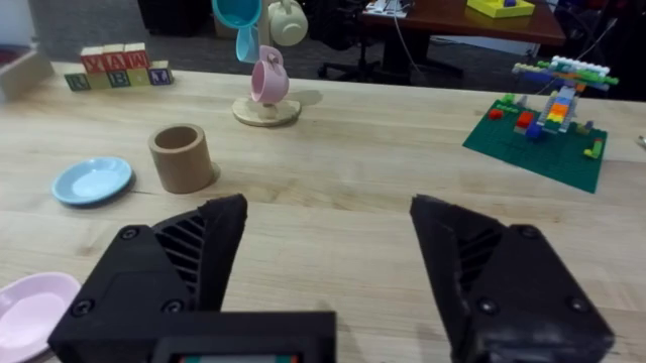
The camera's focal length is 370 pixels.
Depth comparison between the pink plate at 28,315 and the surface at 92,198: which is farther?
surface at 92,198
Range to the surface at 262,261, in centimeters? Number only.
34.7
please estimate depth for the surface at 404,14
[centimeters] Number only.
126.5
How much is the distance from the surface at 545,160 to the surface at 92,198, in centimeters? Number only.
54.5
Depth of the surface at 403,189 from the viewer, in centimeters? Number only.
43.2
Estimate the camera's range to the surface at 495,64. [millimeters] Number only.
2696
